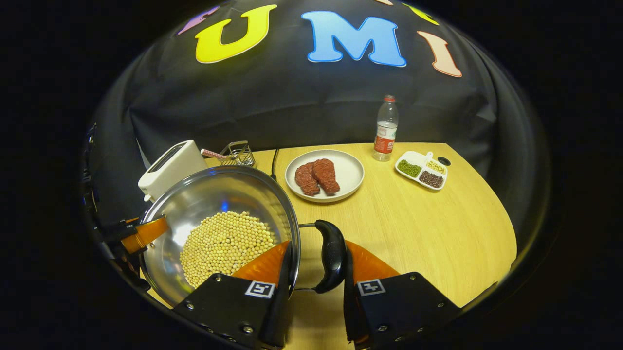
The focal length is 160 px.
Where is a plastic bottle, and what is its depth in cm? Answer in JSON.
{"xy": [388, 111], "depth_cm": 35.6}
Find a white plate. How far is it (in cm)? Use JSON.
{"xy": [349, 168], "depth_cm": 43.2}
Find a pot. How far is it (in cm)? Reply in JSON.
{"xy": [228, 187], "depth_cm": 23.2}
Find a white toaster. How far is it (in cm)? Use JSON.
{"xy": [180, 162], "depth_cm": 30.7}
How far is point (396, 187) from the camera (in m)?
0.362
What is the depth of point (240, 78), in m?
0.383
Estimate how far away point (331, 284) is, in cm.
8.5
